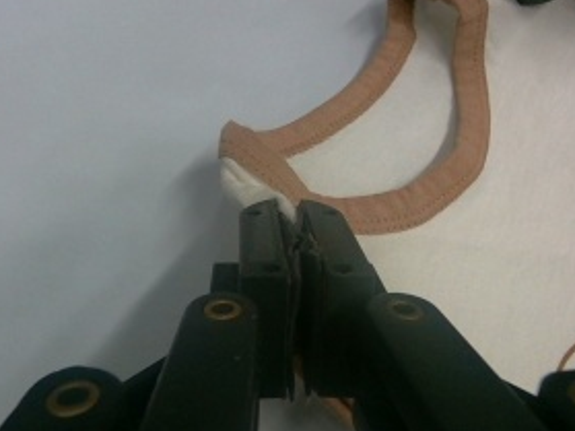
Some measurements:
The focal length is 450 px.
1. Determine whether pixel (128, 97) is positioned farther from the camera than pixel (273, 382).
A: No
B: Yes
B
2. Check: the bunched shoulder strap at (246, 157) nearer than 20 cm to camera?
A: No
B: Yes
B
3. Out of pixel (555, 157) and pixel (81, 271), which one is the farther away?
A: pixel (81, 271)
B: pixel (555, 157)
B
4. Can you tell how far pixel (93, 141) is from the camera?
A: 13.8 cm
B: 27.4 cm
A
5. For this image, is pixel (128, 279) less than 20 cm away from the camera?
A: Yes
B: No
A
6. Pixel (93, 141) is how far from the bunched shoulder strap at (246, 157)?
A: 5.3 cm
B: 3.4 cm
A
